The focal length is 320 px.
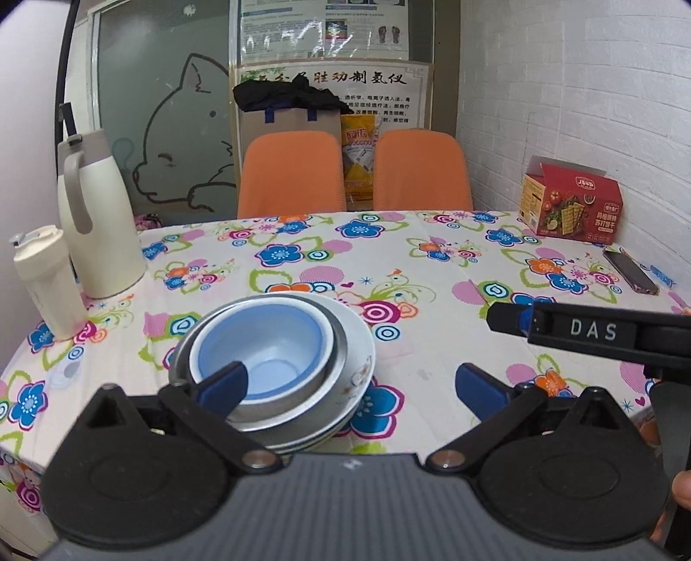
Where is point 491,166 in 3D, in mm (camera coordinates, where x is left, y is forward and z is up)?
(-541, 1147, 483)

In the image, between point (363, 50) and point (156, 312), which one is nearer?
point (156, 312)

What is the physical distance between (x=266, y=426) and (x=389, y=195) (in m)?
0.987

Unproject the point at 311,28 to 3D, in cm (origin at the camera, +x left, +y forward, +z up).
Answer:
(20.6, 109.2, 116.6)

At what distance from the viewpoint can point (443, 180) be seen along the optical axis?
1.083 meters

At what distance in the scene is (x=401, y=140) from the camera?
1.040m

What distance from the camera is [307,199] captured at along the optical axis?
101.7 cm

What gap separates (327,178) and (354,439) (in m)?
0.904

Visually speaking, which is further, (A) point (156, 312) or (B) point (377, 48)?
(B) point (377, 48)

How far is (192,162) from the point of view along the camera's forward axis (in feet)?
4.569

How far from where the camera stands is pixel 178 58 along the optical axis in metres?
1.081

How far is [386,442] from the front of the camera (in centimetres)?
23.1

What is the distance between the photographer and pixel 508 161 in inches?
39.94

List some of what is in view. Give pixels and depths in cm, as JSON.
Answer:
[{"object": "light-blue plastic bowl", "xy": [264, 345], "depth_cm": 28.0}, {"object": "steel bowl", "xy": [332, 371], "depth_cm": 21.4}]

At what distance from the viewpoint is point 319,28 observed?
1097 millimetres

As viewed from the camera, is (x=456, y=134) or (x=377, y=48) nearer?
(x=377, y=48)

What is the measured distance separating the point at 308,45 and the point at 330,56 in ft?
0.377

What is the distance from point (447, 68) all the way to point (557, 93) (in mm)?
754
